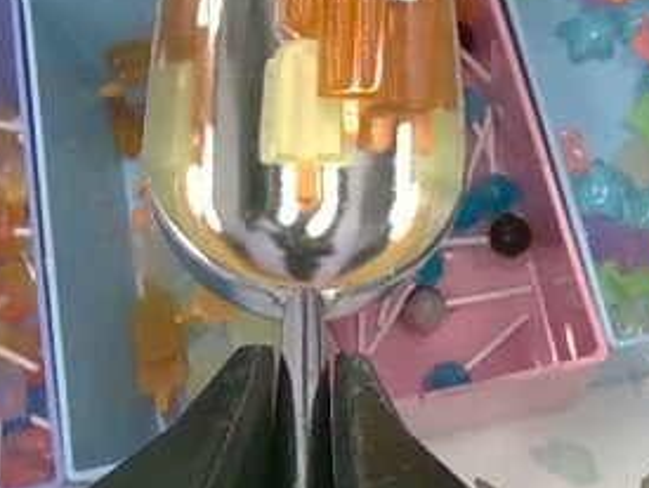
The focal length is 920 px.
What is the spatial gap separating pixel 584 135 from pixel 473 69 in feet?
0.149

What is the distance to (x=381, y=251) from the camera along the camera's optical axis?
0.152 meters

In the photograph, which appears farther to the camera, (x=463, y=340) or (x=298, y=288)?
(x=463, y=340)

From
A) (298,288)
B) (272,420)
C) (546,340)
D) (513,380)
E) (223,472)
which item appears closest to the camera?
(223,472)

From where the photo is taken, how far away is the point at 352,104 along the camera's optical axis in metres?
0.159

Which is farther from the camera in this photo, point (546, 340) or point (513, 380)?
point (546, 340)

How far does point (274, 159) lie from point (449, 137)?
0.031 metres

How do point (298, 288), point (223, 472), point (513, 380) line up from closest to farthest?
point (223, 472), point (298, 288), point (513, 380)

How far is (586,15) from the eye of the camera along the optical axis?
0.331 meters

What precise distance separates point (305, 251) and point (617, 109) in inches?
8.12

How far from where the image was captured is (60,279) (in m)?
0.272

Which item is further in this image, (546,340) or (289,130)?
(546,340)

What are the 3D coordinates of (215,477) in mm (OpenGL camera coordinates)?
(-11, -24, -95)

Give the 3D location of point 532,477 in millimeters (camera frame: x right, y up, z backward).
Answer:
(67, -75, -296)

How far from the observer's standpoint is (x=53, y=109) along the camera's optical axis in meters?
0.301

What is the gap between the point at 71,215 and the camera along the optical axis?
29.5cm

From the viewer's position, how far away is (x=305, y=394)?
5.02 inches

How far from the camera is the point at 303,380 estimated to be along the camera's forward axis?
0.426ft

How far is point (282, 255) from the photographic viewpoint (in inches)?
5.90

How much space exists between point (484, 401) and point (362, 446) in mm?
157

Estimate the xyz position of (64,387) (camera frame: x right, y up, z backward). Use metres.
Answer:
(-0.072, -0.040, -0.258)

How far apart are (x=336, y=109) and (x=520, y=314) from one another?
0.540 feet
